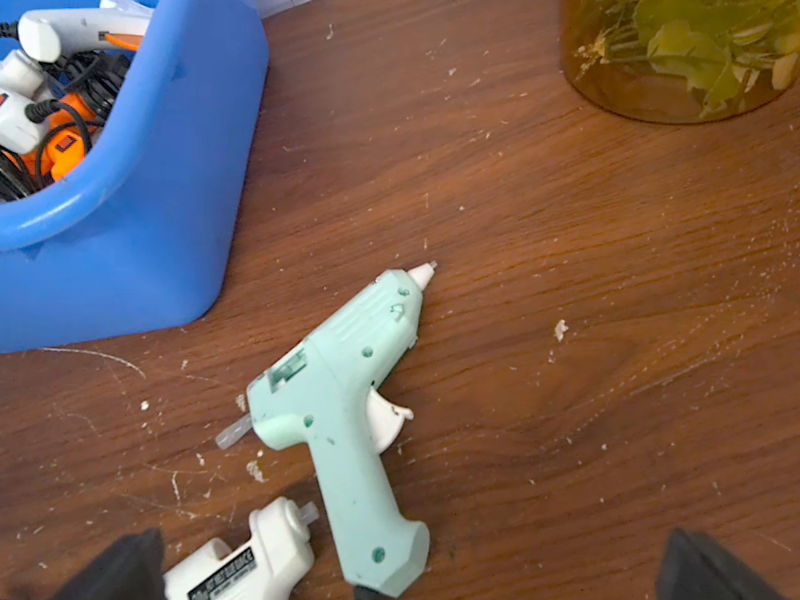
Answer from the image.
Question: Looking at the gripper, is the mint glue gun near <338, 408> off to its left or its right? Answer in a sentence.
Answer: Horizontally, the mint glue gun near <338, 408> is offset from the gripper to the left.

Question: Range to the mint glue gun near <338, 408>? Roughly is fine. Answer in a sentence.
Answer: The camera sees the mint glue gun near <338, 408> at a depth of 0.24 m.

